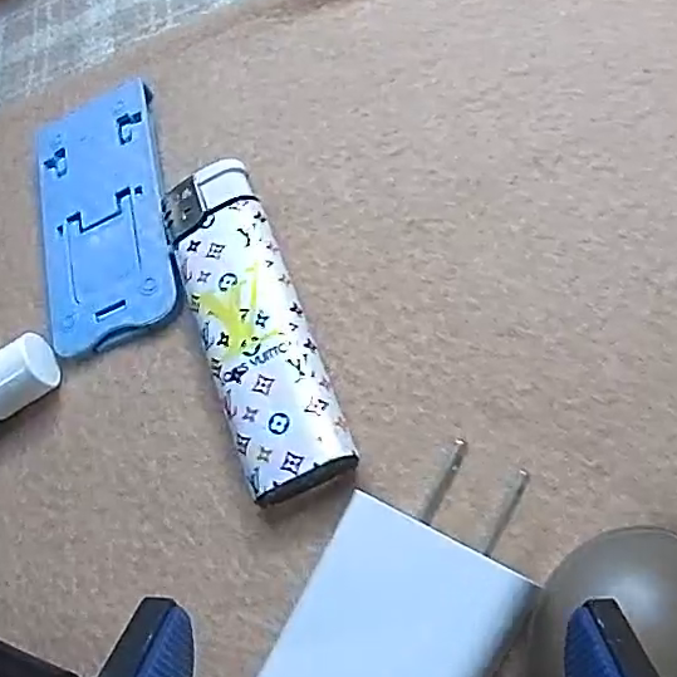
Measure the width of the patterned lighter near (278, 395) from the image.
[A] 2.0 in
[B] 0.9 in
B
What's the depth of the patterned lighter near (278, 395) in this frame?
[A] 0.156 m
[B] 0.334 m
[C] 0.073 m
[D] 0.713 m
A
